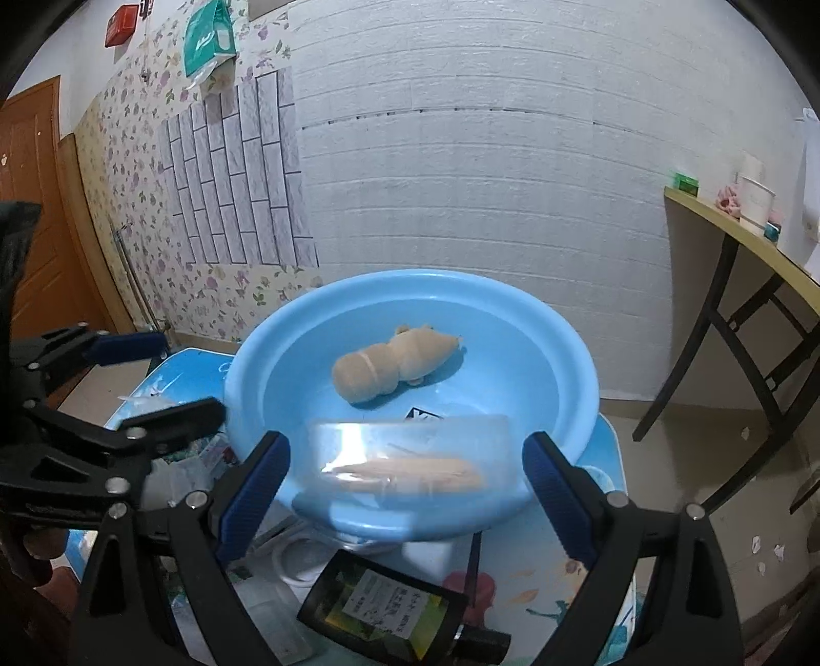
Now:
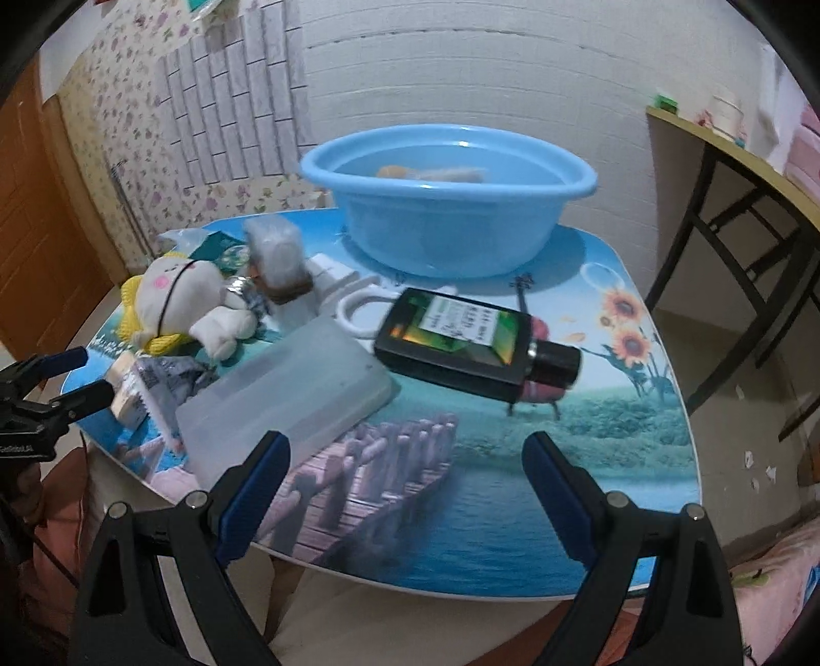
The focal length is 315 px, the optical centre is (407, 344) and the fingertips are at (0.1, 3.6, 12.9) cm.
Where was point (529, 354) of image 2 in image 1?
[453, 638]
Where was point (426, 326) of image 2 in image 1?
[348, 610]
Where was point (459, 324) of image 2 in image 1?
[383, 609]
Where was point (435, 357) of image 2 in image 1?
[353, 643]
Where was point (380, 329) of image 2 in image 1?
[303, 602]
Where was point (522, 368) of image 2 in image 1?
[441, 653]
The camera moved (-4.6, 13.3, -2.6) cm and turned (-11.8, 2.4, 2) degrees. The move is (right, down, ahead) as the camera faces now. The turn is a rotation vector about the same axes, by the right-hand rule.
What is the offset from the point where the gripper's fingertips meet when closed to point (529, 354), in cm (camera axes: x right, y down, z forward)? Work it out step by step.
In image 1: (453, 638)
Lens distortion: too large to triangulate
Depth by eye ≈ 16.5 cm
Right of the camera ≈ 6.7 cm
Down from the camera ≈ 0.6 cm
Offset = (right, down, depth) - fingertips = (6.7, 0.6, 16.5) - (0.1, 3.6, 12.9) = (6.6, -3.0, 3.6) cm
Between the fingers? no
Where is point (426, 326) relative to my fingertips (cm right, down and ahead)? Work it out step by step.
In image 1: (348, 610)
Lens distortion: too large to triangulate
Depth by eye ≈ 18.2 cm
Right of the camera = (x - centre x) * depth / focal length = (426 - 407) * 18.2 / 315 = 1.1 cm
Down from the camera = (y - centre y) * depth / focal length = (326 - 344) * 18.2 / 315 = -1.0 cm
Offset = (right, down, depth) - fingertips = (1.1, -1.0, 18.2) - (0.1, 3.6, 12.9) = (1.0, -4.6, 5.3) cm
Between the fingers? no
